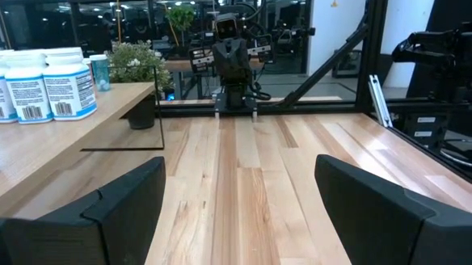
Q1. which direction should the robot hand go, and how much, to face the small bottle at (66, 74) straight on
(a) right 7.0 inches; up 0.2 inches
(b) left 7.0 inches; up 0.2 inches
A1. (b) left 7.0 inches; up 0.2 inches

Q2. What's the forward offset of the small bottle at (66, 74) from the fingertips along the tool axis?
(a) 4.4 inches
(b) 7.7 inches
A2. (b) 7.7 inches

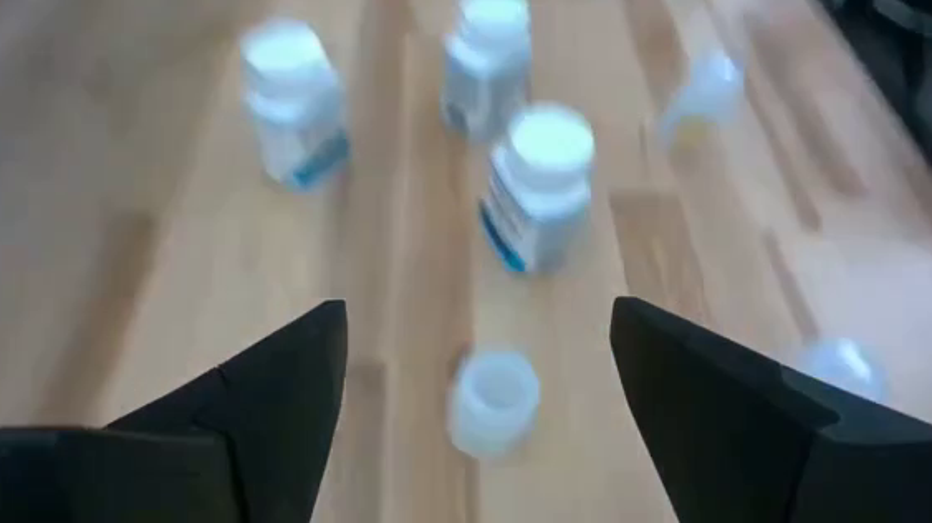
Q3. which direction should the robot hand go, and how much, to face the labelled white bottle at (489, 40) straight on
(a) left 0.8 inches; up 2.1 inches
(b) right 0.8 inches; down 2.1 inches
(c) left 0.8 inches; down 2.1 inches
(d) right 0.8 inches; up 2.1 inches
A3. (d) right 0.8 inches; up 2.1 inches

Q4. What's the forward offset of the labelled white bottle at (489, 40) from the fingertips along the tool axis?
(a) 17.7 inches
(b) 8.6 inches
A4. (b) 8.6 inches

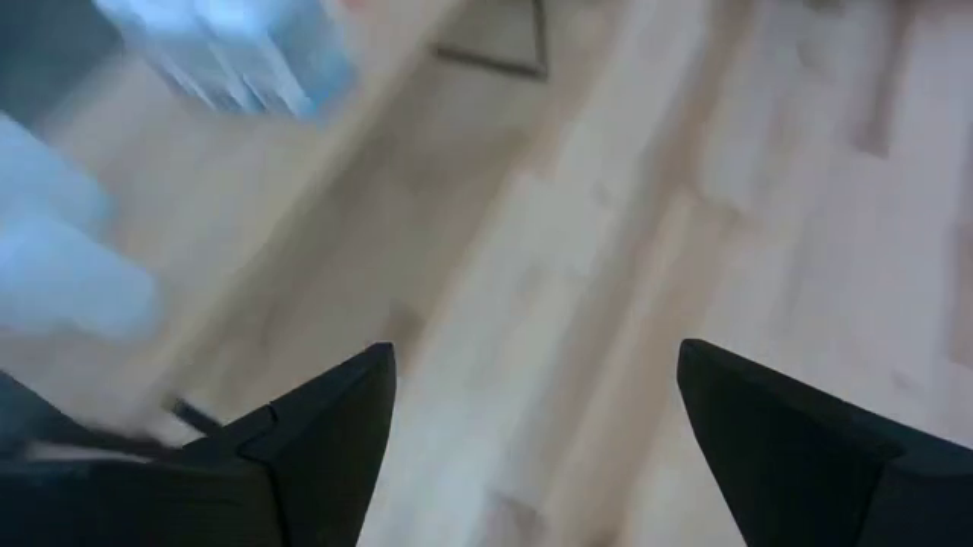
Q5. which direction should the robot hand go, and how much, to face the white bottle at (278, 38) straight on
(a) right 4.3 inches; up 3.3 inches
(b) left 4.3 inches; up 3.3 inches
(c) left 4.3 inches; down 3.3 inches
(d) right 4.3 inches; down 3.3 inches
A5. (b) left 4.3 inches; up 3.3 inches

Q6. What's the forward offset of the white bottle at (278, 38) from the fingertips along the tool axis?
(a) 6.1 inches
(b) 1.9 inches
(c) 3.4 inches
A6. (a) 6.1 inches

